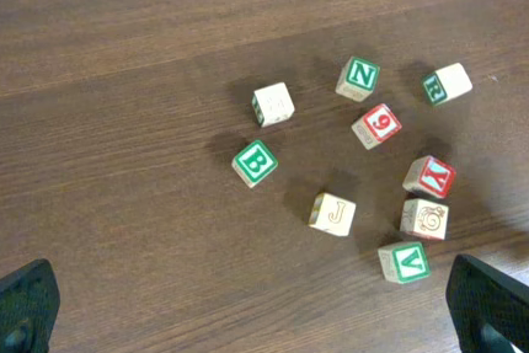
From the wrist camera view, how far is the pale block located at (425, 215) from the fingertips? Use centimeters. Approx. 31.5 cm.
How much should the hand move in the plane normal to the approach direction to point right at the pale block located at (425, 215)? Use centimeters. 15.5 cm right / 15.3 cm down.
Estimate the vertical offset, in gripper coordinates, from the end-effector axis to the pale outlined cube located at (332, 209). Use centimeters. 14.3 cm down.
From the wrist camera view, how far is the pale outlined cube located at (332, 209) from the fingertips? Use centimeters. Approx. 27.4 cm.
